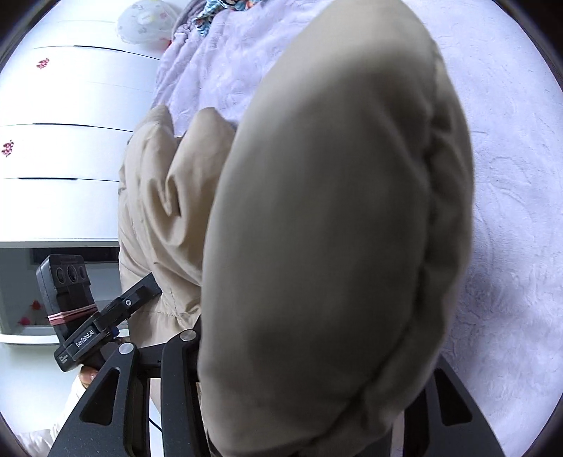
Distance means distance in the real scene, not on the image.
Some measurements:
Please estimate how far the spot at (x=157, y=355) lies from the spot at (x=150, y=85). 1957 mm
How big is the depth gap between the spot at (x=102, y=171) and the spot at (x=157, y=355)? 993 mm
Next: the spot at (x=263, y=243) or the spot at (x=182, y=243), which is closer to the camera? The spot at (x=263, y=243)
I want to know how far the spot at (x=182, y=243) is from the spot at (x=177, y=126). 369 mm
